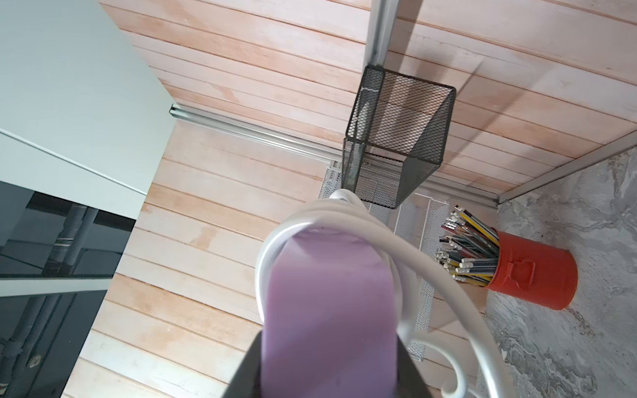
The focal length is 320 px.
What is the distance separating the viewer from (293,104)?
2.330 ft

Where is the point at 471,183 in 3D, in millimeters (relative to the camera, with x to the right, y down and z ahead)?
(380, -39, 776)

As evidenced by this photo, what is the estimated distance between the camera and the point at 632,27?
0.323 m

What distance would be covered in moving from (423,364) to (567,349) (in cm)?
35.8

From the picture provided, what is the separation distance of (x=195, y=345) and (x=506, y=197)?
32.70 inches

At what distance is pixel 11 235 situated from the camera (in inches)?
81.09

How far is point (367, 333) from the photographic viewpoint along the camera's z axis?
0.271 ft

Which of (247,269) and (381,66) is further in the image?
(247,269)

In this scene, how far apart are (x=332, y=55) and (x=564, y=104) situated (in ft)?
1.172

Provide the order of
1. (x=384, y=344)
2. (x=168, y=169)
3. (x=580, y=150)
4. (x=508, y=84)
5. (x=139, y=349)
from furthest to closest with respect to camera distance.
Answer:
(x=168, y=169), (x=139, y=349), (x=580, y=150), (x=508, y=84), (x=384, y=344)

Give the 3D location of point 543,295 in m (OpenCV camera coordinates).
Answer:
(0.341, 0.134, 0.482)

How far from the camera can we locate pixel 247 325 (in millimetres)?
831

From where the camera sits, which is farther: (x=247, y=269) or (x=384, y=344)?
(x=247, y=269)

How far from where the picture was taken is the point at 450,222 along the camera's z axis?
1.820 feet

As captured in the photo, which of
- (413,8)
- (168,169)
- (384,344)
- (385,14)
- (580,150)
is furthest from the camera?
(168,169)

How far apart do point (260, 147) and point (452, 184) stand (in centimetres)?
52.9

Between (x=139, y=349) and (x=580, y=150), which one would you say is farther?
(x=139, y=349)

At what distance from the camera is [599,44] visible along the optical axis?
1.148 ft

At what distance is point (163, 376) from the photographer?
83.0 cm

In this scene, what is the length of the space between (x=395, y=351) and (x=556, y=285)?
523 millimetres

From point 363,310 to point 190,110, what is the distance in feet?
3.144

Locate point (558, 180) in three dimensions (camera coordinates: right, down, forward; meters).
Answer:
(0.435, -0.032, 0.560)

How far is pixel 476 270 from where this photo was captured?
0.477 m
